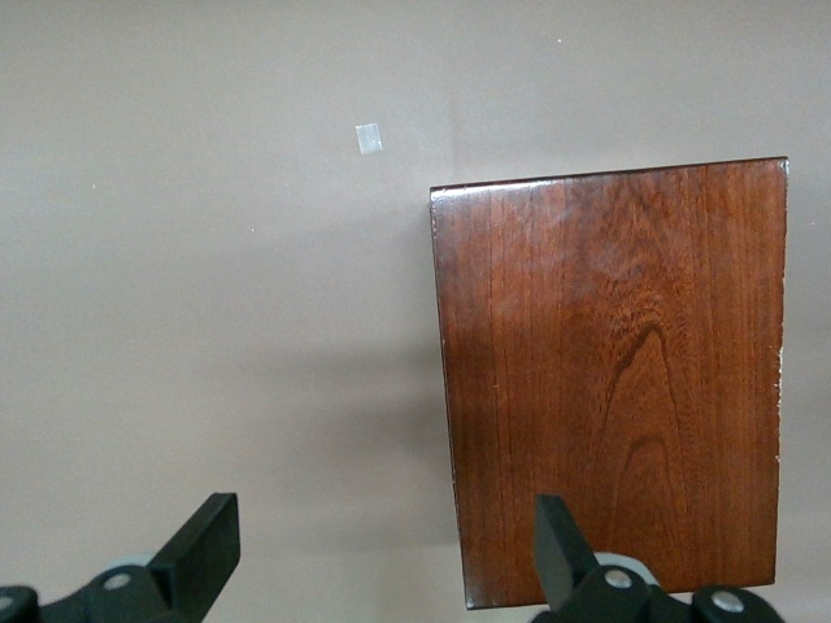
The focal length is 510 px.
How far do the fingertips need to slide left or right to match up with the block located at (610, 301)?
right 15.1cm
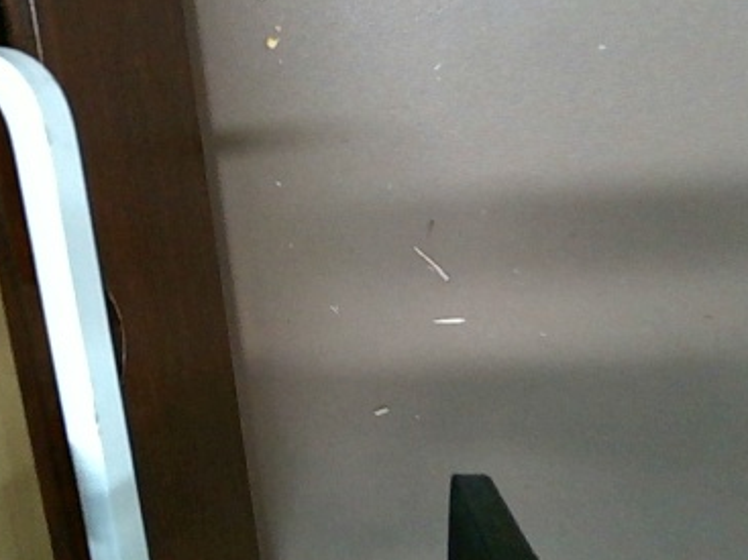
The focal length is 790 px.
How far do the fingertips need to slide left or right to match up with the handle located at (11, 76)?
left 4.0cm
